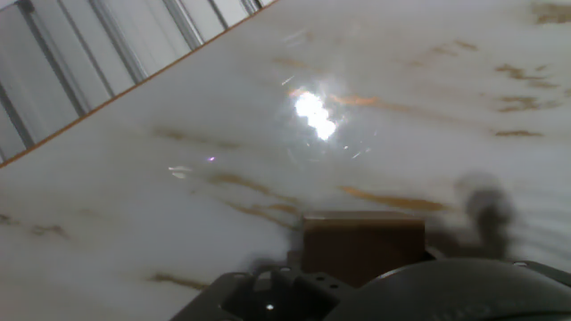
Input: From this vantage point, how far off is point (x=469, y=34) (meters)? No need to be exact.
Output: 0.26 m, roughly.
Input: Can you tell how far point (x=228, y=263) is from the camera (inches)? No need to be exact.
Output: Close to 11 in.
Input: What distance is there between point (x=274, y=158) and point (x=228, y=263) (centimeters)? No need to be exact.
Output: Looks like 8 cm.
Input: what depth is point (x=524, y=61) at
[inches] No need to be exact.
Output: Estimated at 10 in.
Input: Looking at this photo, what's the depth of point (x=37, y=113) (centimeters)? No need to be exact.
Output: Its depth is about 28 cm.
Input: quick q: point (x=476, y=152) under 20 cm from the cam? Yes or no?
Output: no
